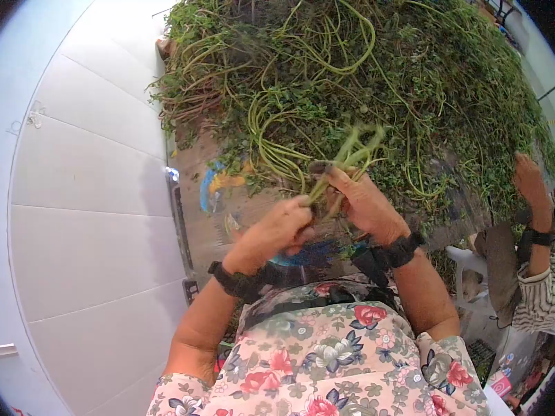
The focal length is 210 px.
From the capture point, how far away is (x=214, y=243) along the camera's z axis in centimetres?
42.0

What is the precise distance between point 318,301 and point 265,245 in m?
0.126

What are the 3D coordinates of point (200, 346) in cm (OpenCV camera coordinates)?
(-11.1, 20.2, 25.0)

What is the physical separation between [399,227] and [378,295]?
0.138 m

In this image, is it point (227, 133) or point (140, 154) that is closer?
point (227, 133)

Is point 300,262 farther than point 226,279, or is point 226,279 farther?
point 300,262

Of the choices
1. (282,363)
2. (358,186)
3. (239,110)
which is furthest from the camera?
(239,110)

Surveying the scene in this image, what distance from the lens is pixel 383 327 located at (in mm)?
196

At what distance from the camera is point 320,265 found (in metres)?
0.377

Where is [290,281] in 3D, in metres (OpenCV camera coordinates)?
(0.025, 0.139, 0.384)

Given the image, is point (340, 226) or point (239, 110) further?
point (239, 110)

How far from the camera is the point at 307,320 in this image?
0.820 feet

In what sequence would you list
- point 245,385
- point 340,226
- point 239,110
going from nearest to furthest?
1. point 245,385
2. point 340,226
3. point 239,110

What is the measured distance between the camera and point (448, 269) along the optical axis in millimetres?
897

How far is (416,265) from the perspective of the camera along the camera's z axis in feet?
0.785

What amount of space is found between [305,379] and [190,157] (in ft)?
1.533

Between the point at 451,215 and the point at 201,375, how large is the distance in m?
0.521

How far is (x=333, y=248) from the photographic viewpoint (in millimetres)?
373

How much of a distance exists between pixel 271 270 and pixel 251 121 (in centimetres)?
29.2

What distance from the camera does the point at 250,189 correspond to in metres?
0.412

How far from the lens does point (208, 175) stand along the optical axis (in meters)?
0.435

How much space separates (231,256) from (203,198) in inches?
8.32

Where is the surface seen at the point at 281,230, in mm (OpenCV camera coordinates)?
(5, 27, 262)
